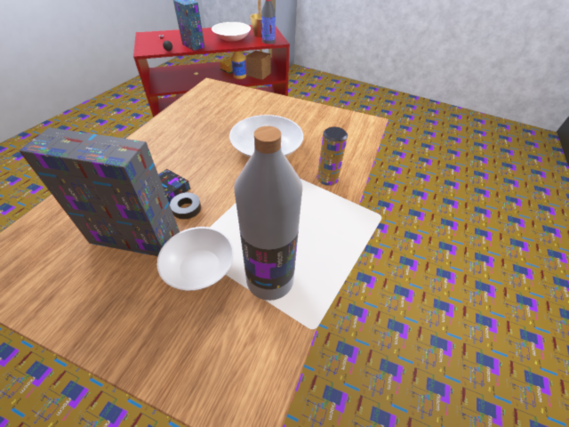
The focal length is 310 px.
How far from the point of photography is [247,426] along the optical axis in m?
0.414

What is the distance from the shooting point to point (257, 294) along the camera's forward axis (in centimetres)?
52.9

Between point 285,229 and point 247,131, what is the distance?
527 millimetres

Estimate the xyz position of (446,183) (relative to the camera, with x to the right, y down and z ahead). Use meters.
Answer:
(1.091, -0.200, 2.052)

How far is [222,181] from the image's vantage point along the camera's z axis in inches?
28.99

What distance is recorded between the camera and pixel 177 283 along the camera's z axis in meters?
0.534

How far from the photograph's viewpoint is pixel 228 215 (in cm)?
66.4

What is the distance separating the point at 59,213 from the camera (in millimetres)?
656

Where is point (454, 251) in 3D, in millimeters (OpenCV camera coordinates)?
(938, 208, 1682)

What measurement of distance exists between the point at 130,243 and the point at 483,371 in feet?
4.769

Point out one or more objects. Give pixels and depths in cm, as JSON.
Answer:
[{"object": "box", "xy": [105, 188], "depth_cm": 46.3}, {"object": "can", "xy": [332, 155], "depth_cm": 66.5}, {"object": "bottle", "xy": [268, 216], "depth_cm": 36.9}]

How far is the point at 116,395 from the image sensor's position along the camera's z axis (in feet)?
3.883

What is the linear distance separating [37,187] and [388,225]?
2184 millimetres

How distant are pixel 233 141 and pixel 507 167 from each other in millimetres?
2221

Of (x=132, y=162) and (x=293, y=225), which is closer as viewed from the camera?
(x=293, y=225)

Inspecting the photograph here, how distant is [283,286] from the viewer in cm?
51.0

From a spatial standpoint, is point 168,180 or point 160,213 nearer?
point 160,213

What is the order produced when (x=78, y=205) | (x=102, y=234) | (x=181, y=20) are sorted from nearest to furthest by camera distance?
(x=78, y=205) < (x=102, y=234) < (x=181, y=20)
